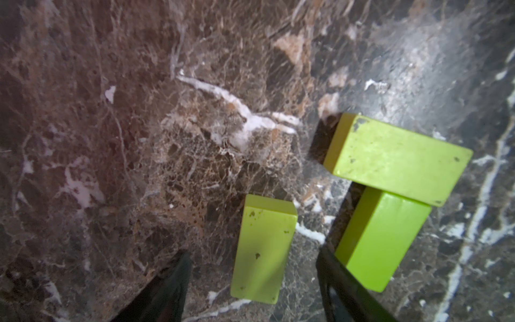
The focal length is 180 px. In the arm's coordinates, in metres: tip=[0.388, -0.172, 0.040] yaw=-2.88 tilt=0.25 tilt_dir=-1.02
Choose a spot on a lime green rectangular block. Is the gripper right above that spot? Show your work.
Lime green rectangular block: at (263, 248)
Where the gripper would land: (254, 246)
Offset right in the picture ≈ 0.005 m
Offset up in the picture ≈ -0.001 m
Picture right, in the arm's axes = (cos(yaw), sin(yaw)) = (cos(-2.88), sin(-2.88)) = (-0.966, -0.259)
Picture up, in the arm's axes = (-sin(yaw), cos(yaw)) = (0.259, -0.966)
Move = offset right * picture right + offset up * picture up = 0.005 * (-0.966, -0.259) + (-0.001) * (0.259, -0.966) = (-0.005, 0.000) m
New position = tip + move = (0.388, -0.172) + (-0.005, 0.000) = (0.383, -0.172) m
Length of the move = sqrt((-0.005)^2 + 0.000^2) = 0.005 m
Lined up (within 0.02 m)? 0.005 < 0.02, so yes
